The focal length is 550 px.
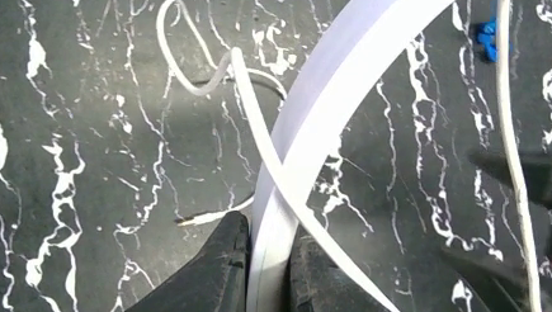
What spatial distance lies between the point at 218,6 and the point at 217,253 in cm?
37.0

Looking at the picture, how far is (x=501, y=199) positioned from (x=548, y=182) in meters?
0.183

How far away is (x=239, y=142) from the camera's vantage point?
18.10 inches

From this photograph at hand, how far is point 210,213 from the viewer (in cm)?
45.6

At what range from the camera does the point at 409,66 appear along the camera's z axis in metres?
0.504

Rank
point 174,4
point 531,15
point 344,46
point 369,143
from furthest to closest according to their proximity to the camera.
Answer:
1. point 531,15
2. point 369,143
3. point 174,4
4. point 344,46

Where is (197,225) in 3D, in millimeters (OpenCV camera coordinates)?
(-65, 57, 453)

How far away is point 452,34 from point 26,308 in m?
0.437

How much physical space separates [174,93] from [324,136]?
35.5cm

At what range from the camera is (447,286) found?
52.9cm

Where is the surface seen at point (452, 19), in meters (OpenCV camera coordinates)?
(0.166, -0.128, 0.515)

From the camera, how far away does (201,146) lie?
45.1 cm

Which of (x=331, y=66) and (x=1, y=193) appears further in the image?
(x=1, y=193)

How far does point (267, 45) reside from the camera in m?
0.463

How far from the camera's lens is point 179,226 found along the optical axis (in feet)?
1.472

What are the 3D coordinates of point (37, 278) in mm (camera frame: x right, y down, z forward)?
(-183, 94, 418)

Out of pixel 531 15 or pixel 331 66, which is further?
pixel 531 15

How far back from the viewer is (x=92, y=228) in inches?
16.87

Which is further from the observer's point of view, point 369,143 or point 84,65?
point 369,143

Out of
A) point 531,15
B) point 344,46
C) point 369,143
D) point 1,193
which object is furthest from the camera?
point 531,15

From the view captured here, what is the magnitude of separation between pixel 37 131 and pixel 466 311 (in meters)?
0.423

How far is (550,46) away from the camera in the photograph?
55.0 cm

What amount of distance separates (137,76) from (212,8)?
0.272 ft
